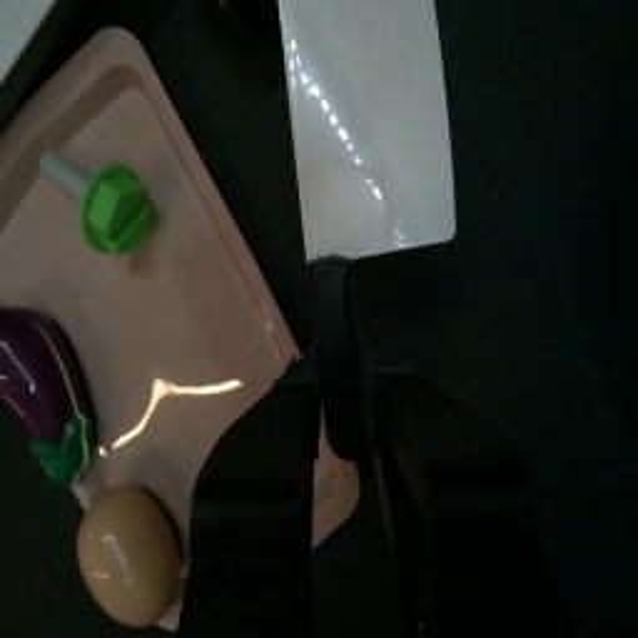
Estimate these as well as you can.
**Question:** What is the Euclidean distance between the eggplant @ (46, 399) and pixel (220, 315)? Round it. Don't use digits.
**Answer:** nine centimetres

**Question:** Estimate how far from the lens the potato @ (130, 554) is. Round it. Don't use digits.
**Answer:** nineteen centimetres

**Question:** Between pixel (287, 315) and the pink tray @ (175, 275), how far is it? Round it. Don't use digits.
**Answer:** six centimetres

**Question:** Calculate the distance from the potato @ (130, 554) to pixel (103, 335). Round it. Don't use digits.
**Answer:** eight centimetres

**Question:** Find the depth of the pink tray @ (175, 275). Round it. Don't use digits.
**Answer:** nineteen centimetres

